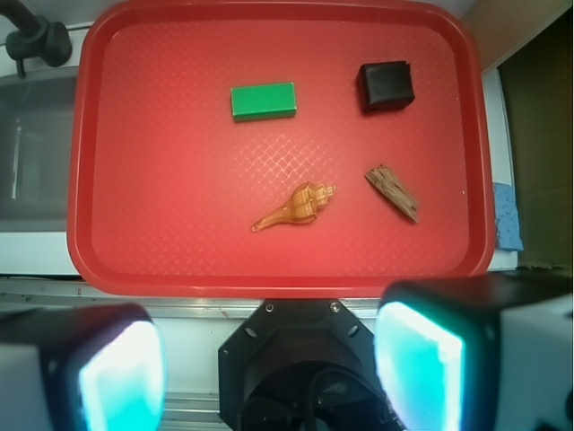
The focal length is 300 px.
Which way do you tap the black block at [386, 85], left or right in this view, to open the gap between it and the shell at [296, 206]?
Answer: right
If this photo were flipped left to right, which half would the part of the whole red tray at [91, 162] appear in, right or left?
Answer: right
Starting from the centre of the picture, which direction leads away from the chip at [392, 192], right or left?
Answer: left
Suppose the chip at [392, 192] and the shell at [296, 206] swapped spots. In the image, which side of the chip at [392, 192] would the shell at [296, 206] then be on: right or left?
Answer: right
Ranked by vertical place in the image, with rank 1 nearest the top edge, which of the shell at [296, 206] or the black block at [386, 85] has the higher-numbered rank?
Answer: the shell
